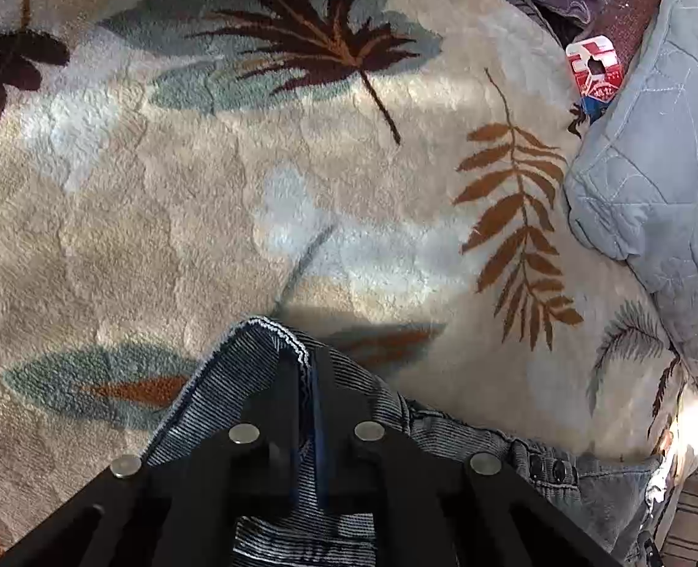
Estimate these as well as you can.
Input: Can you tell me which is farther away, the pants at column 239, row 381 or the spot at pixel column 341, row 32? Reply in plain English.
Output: Looks like the spot at pixel column 341, row 32.
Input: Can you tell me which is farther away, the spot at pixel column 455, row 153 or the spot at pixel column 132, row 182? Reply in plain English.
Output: Looks like the spot at pixel column 455, row 153.
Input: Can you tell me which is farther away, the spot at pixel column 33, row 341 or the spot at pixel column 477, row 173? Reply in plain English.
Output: Looks like the spot at pixel column 477, row 173.
